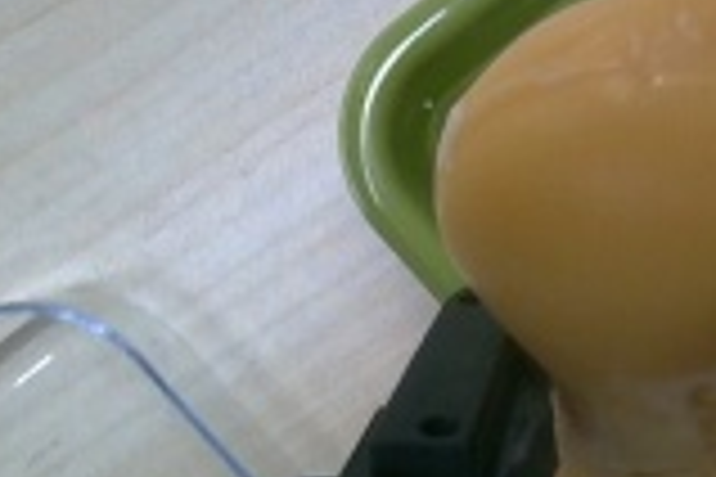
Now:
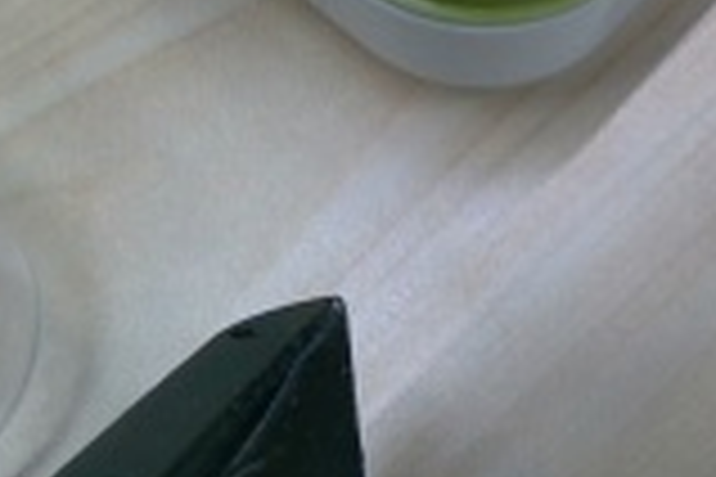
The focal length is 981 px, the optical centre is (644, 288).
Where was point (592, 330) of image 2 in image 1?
out of view
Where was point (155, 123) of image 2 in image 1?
hidden
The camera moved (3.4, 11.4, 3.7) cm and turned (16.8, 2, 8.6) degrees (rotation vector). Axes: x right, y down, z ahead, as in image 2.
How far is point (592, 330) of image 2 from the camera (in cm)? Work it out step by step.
In image 1: out of view, so can't triangulate
Depth by eye: about 13.6 cm
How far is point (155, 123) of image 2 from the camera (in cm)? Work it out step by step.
In image 1: hidden, so can't triangulate
Depth by eye: about 13.1 cm
